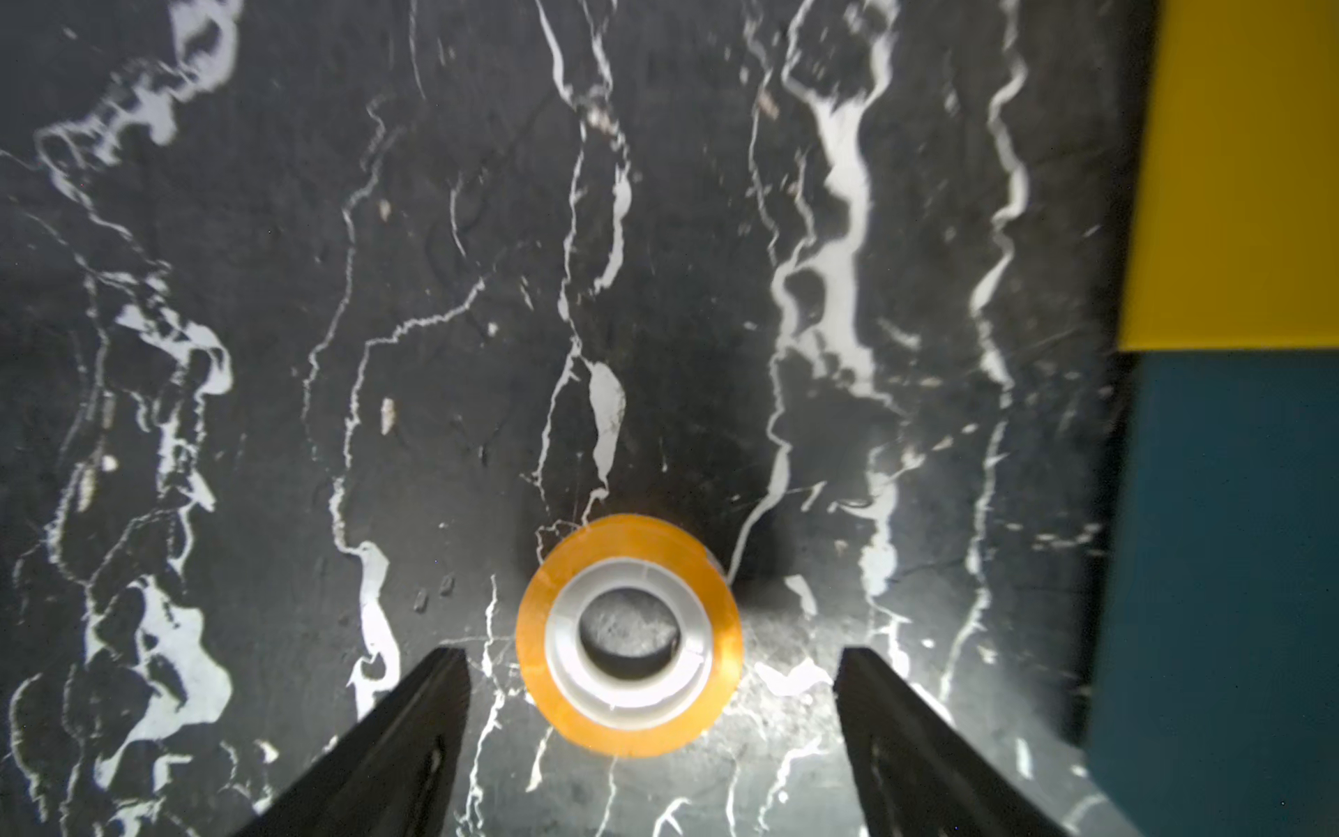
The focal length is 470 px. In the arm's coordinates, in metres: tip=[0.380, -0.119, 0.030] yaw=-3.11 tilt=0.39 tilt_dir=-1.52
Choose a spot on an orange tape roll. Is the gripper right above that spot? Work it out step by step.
Orange tape roll: at (639, 719)
Spot straight below the gripper: (656, 616)
Offset right in the picture ≈ -0.004 m
Offset up in the picture ≈ -0.018 m
Picture right, in the arm's axes = (cos(yaw), sin(yaw)) = (cos(-3.11), sin(-3.11)) = (-1.000, -0.032)
Picture up, in the arm's axes = (-sin(yaw), cos(yaw)) = (0.032, -1.000)
Move = offset right · picture right + offset up · picture up = -0.004 · (-1.000, -0.032) + (-0.018) · (0.032, -1.000) = (0.003, 0.018) m
Target = tip + move = (0.380, -0.119) + (0.003, 0.018) = (0.383, -0.101) m
Distance to move = √(0.003² + 0.018²) = 0.018 m
Lined up (within 0.02 m)? 0.018 < 0.02, so yes
